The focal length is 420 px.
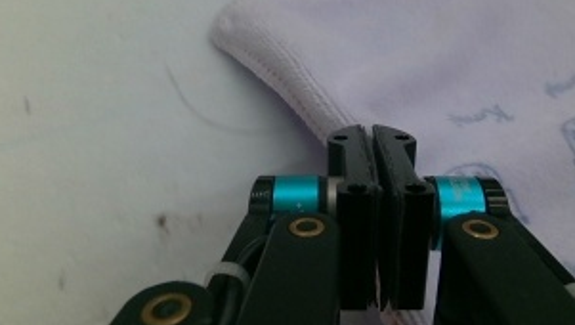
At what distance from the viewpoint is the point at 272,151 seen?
0.437 ft

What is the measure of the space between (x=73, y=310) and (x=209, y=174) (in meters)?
0.048

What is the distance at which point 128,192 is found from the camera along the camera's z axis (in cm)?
12.4

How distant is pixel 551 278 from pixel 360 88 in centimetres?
9.2

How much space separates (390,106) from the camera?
0.141m

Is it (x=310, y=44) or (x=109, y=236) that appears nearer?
(x=109, y=236)

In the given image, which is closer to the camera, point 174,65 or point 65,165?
point 65,165

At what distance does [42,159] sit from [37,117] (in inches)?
0.60

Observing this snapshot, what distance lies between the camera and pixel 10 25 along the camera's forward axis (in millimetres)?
148

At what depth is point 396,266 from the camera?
0.080 metres

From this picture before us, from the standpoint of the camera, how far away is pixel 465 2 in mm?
180

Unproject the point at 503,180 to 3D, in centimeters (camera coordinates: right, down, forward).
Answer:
(7.0, 0.6, 12.9)

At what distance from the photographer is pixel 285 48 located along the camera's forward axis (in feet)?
0.453

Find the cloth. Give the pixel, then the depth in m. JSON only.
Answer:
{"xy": [516, 56], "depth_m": 0.167}

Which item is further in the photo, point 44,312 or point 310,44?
point 310,44

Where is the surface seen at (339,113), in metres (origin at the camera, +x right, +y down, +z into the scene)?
(0.015, -0.014, 0.119)

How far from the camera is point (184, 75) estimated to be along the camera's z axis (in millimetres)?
145

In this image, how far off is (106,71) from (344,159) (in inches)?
3.75
